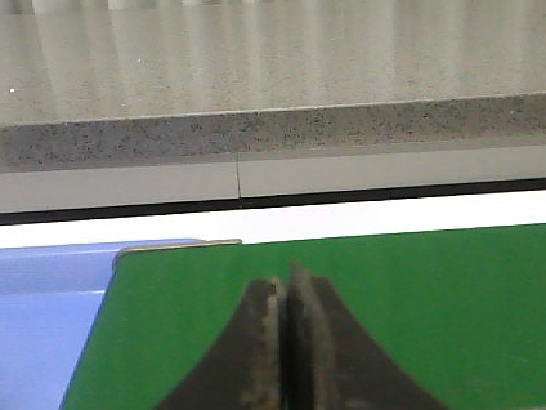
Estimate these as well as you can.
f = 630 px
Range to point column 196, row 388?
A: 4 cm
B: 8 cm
B
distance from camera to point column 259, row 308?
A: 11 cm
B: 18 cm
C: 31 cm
A
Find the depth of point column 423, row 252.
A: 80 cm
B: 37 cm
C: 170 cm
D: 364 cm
B
